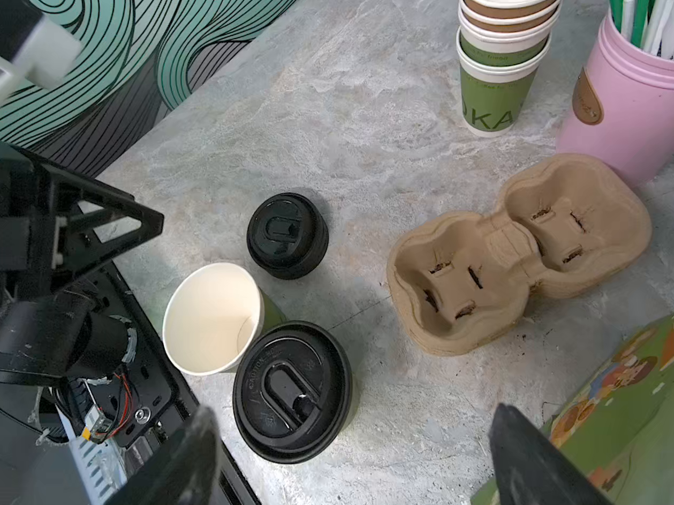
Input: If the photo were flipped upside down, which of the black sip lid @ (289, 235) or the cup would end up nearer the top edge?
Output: the cup
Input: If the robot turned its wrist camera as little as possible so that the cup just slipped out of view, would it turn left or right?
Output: right
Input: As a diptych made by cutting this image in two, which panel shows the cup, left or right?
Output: left
